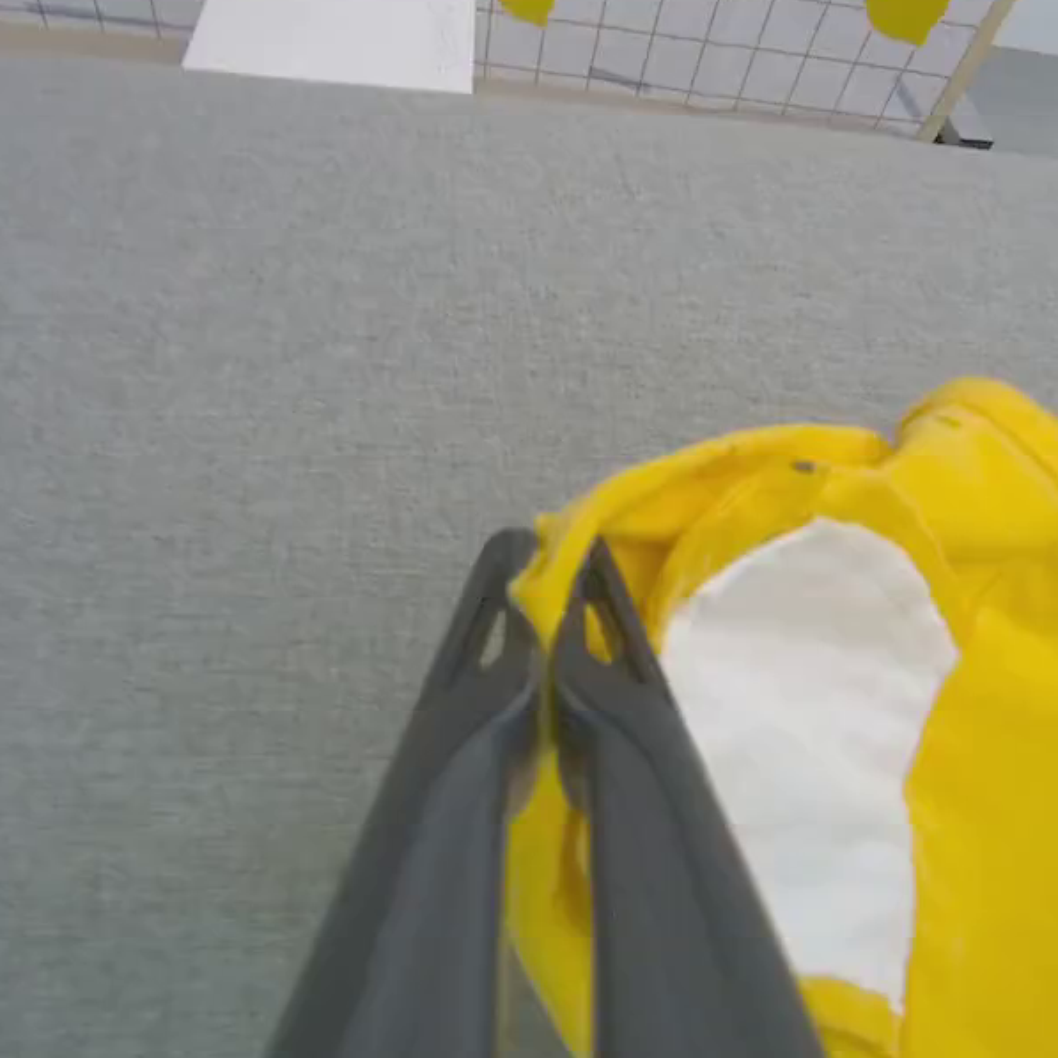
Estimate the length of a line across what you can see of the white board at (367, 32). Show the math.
Actual size ≈ 21.5 cm
Edges: (201, 16), (473, 43)
Size in pixels = sqrt((473 - 201)^2 + (43 - 16)^2) = 273 px
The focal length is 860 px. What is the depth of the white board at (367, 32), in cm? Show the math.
Depth = focal length * actual size / size in pixels = 860 * 21.5 / 273 = 67.7 cm
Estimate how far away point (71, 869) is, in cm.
15.5
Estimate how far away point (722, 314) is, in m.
0.252
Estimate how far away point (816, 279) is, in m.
0.268
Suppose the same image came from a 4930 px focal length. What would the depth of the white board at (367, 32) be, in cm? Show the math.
Depth = focal length * actual size / size in pixels = 4930 * 21.5 / 273 = 388.3 cm
